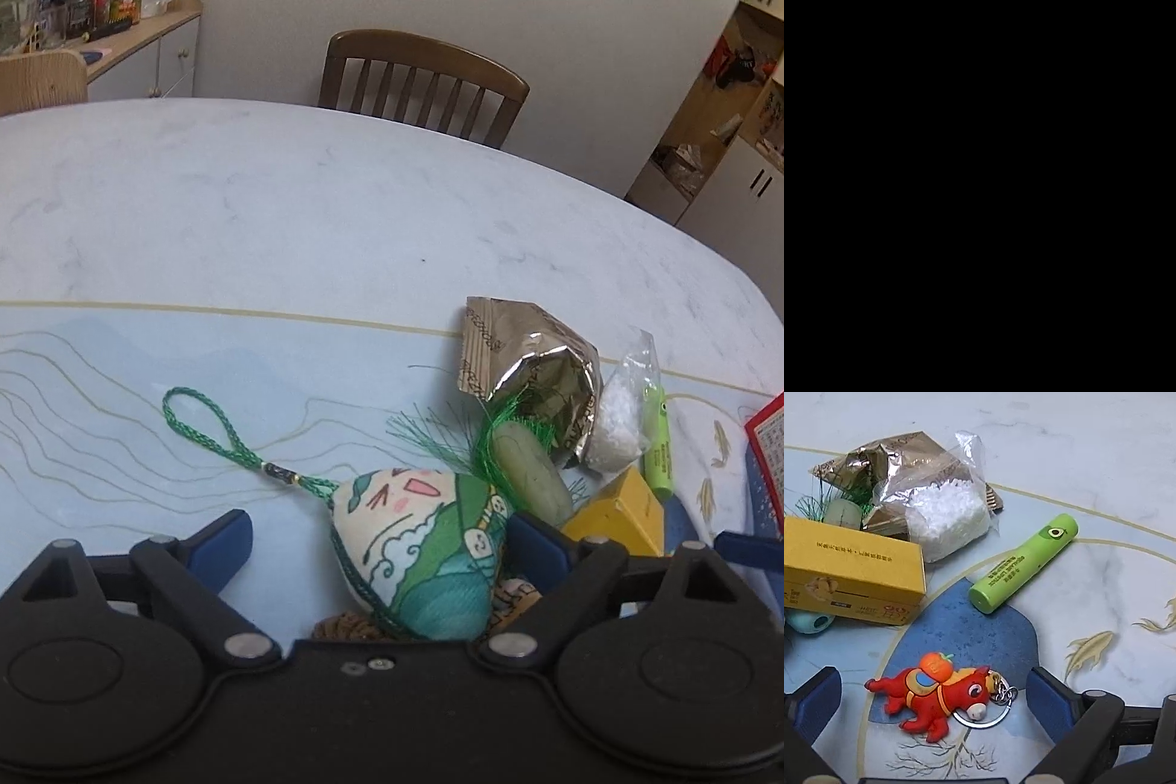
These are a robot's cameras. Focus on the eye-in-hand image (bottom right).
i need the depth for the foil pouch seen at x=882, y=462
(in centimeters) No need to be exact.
around 21 centimeters
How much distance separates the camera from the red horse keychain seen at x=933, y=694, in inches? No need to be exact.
around 6 inches
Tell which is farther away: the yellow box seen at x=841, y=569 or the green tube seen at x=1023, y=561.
the green tube
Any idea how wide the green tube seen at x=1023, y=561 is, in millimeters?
around 17 millimeters
